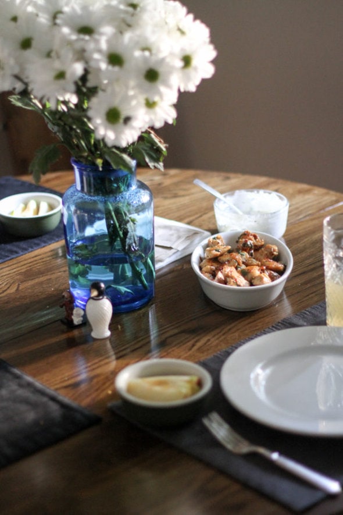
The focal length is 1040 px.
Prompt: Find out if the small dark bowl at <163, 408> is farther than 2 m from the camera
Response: no

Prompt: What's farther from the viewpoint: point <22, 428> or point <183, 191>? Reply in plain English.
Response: Given point <22, 428> and point <183, 191>, the farther one from the lens is point <183, 191>.

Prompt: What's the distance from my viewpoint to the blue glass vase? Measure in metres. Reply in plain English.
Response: Relative to the camera, the blue glass vase sits at a depth of 1.48 m.

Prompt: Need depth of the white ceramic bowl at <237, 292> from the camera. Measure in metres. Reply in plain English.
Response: The range from the camera to the white ceramic bowl at <237, 292> is 1.50 m.

